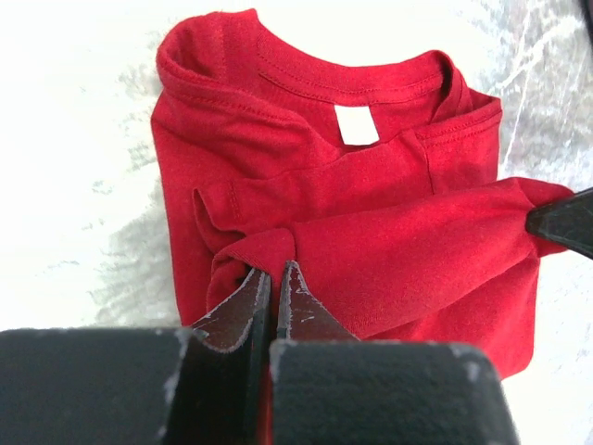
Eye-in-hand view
Compute the depth of the dark red t-shirt at (371, 241) in camera coordinates. (in millimeters) Just the number.
170

What is the depth value of the surface at (391, 235)? (in millimeters) Just the number.
174

Is it the surface at (66, 153) or the surface at (495, 89) that's farther from the camera?
surface at (495, 89)

Of the surface at (240, 426) and the surface at (384, 179), which is a longer way from the camera?
surface at (384, 179)

Along the viewing direction, how far away is the surface at (413, 21)? (in millimeters) Just the number.
255

Give an estimate of the distance between the surface at (384, 179) and the dark red t-shirt at (371, 241). (in millimeters) Just the number.
71

